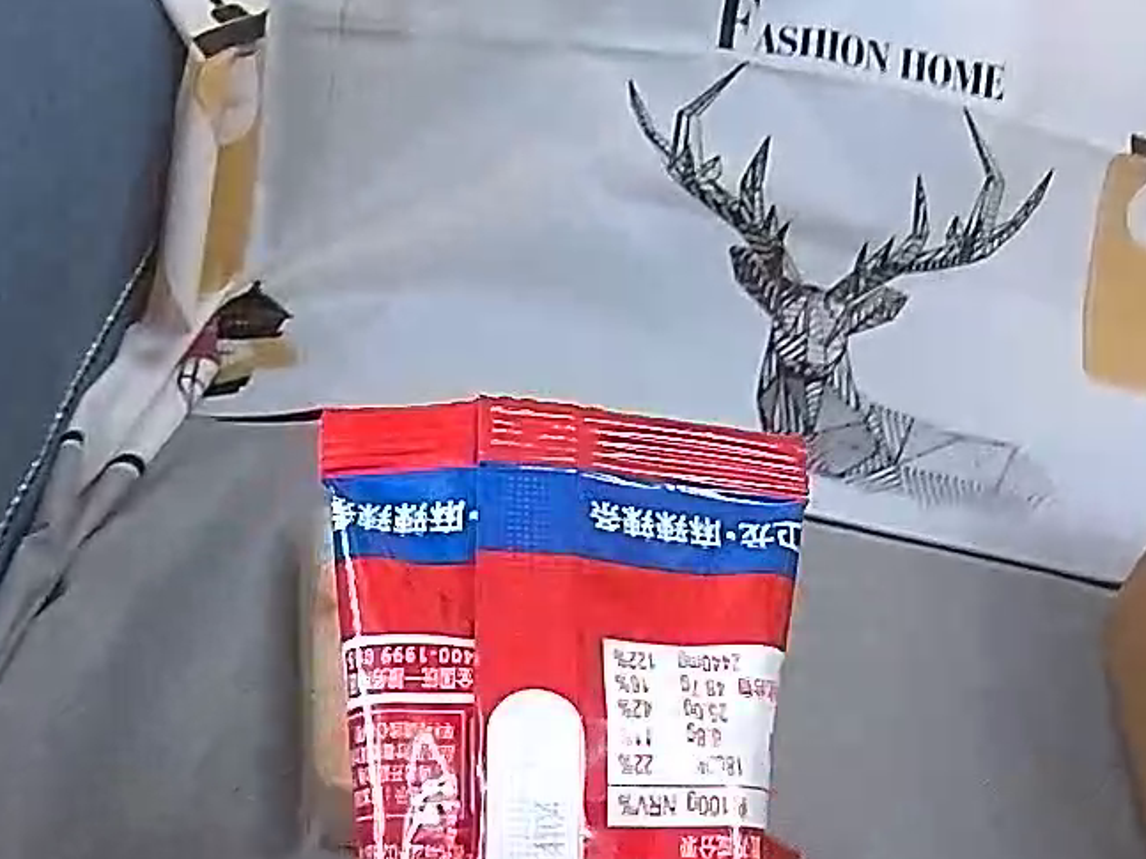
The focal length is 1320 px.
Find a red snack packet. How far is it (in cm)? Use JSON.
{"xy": [631, 615], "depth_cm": 15.1}
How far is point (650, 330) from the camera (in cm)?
53.4
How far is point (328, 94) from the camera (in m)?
0.524
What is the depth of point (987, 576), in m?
0.463
